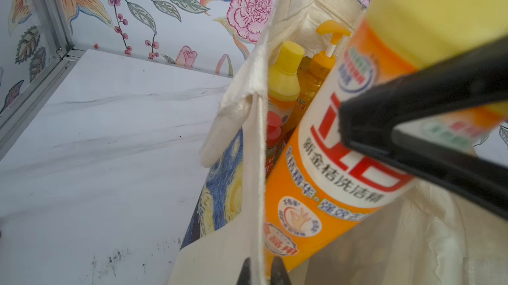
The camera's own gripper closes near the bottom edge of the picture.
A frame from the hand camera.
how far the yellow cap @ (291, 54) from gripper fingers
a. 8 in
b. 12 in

a

